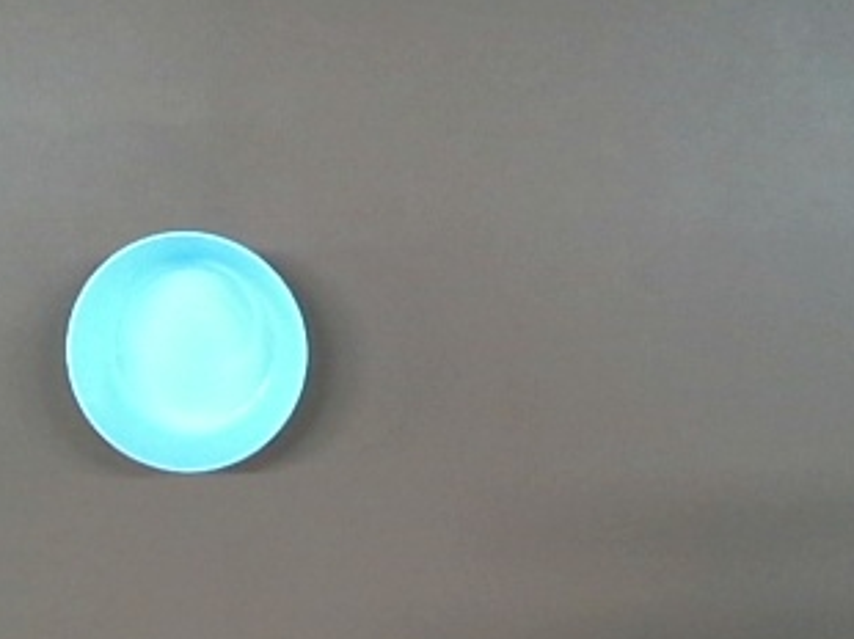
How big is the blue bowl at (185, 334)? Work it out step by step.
Actual span ≈ 12.1 cm
Edge pixels: (187, 232), (187, 472)
Apparent span = 472 − 232 = 240 px
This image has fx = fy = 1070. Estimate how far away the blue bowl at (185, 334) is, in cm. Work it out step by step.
Depth = focal length × actual span / apparent span = 1070 × 12.1 / 240 = 53.9 cm
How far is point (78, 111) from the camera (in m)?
0.551
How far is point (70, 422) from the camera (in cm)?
57.6
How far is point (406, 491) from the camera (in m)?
0.581
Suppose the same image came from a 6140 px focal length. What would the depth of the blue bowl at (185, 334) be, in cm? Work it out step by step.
Depth = focal length × actual span / apparent span = 6140 × 12.1 / 240 = 309.6 cm
